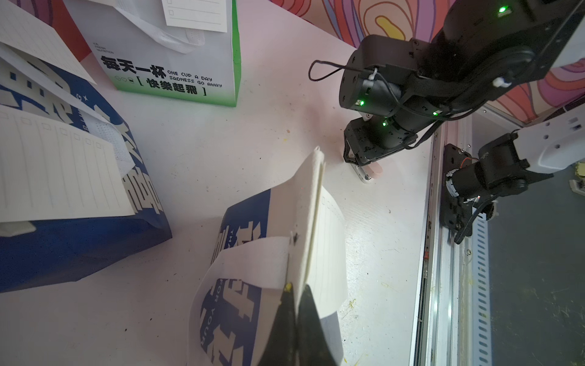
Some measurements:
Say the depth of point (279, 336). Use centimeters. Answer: ~6.5 centimeters
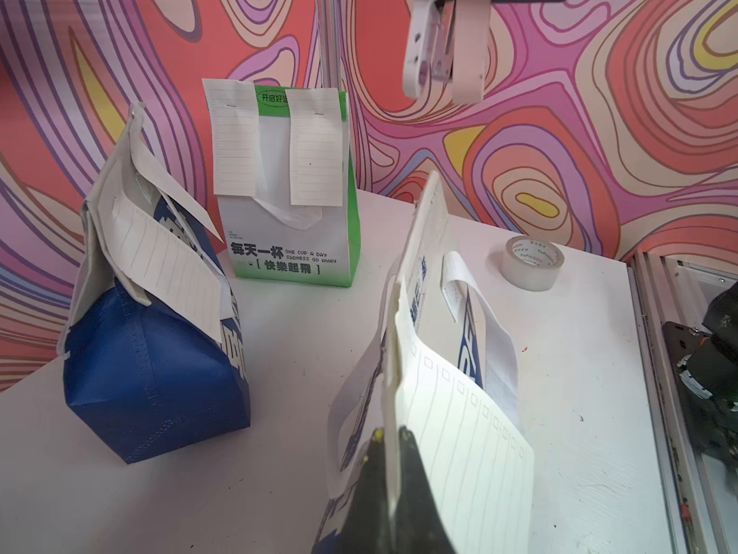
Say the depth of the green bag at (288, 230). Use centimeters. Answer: ~47.6 centimeters
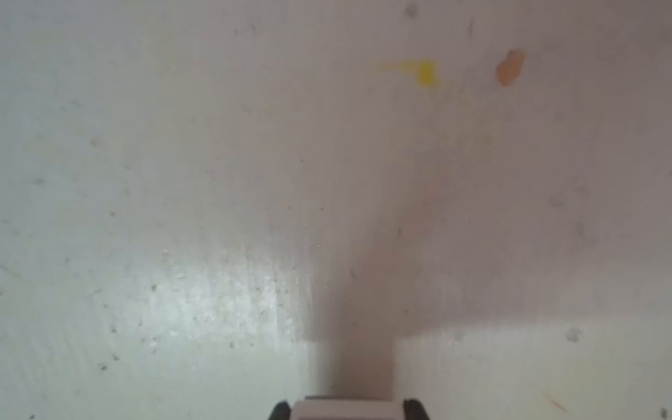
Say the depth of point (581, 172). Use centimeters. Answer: ~9.4 centimeters
